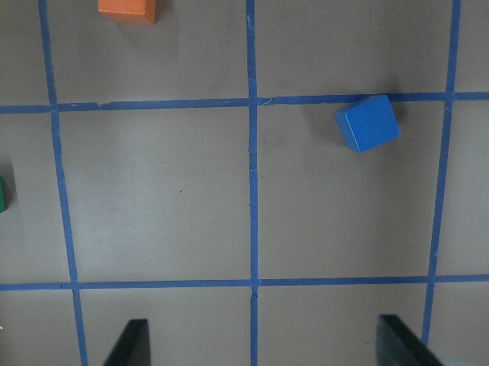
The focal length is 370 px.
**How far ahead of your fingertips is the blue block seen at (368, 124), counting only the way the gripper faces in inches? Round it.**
10

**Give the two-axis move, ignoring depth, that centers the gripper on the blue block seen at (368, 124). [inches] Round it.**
5 right, 4 up

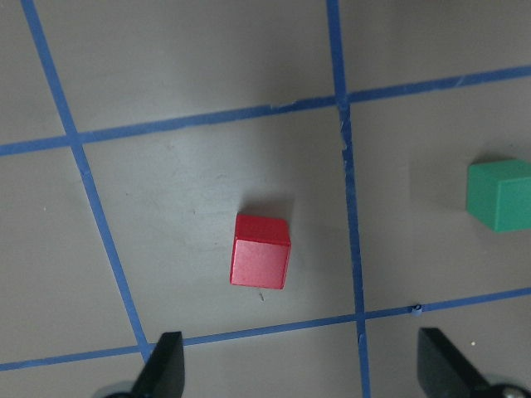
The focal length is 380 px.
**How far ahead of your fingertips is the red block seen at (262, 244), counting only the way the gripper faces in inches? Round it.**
7

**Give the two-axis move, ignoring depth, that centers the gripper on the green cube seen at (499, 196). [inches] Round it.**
7 right, 2 up

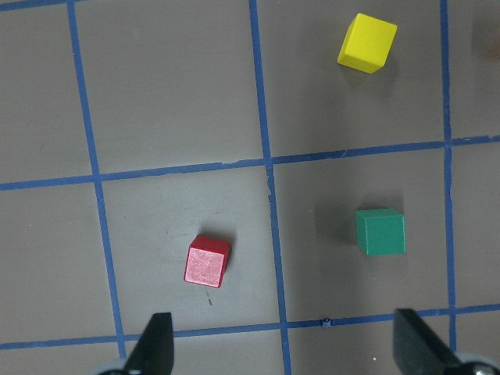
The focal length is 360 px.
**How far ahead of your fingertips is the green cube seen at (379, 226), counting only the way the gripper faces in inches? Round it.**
11

